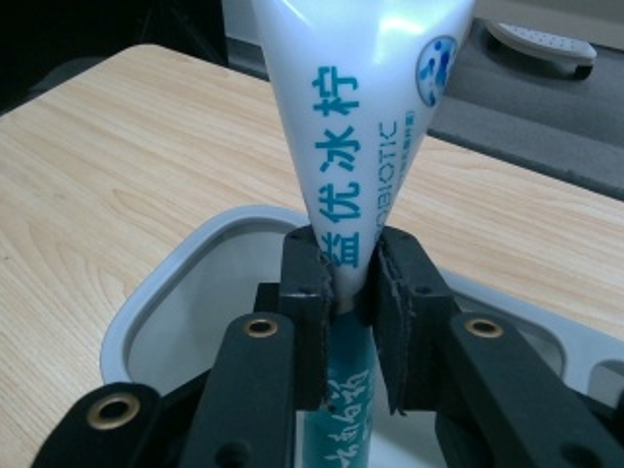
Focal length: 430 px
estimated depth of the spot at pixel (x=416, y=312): 7 cm
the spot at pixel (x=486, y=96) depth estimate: 144 cm
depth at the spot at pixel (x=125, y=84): 40 cm
